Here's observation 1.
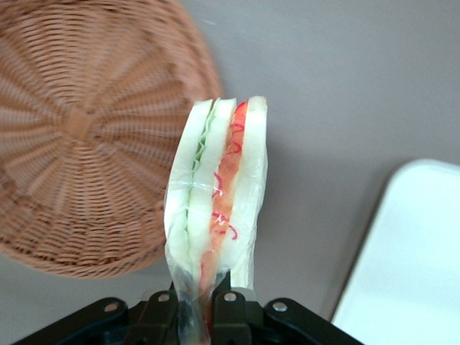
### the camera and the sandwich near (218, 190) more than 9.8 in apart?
Nope.

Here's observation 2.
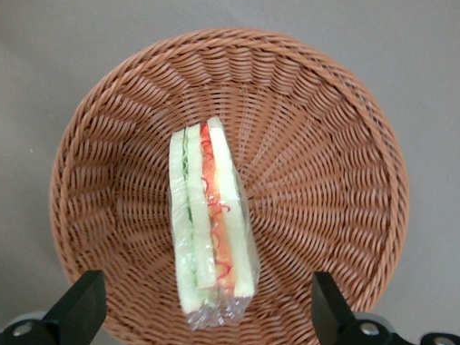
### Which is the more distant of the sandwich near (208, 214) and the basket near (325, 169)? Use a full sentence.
Comparing the basket near (325, 169) and the sandwich near (208, 214), the more distant object is the basket.

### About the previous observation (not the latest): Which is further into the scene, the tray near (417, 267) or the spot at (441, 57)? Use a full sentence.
Comparing how far the tray near (417, 267) and the spot at (441, 57) are from the camera, the farther is the tray near (417, 267).

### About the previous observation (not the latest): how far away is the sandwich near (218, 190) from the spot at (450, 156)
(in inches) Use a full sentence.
Going straight from the spot at (450, 156) to the sandwich near (218, 190) covers 10.6 in.

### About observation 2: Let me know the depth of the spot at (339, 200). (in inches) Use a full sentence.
The distance from the camera to the spot at (339, 200) is 13.0 in.

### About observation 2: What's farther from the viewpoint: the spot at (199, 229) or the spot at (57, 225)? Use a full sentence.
Between the spot at (199, 229) and the spot at (57, 225), the object deeper in the scene is the spot at (57, 225).

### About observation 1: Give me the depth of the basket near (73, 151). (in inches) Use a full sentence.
The basket near (73, 151) appears at a camera distance of 11.9 in.

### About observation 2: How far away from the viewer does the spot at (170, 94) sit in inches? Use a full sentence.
The range from the camera to the spot at (170, 94) is 12.3 in.

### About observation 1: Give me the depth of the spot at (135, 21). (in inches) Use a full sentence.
The spot at (135, 21) sits 10.5 in from the camera.

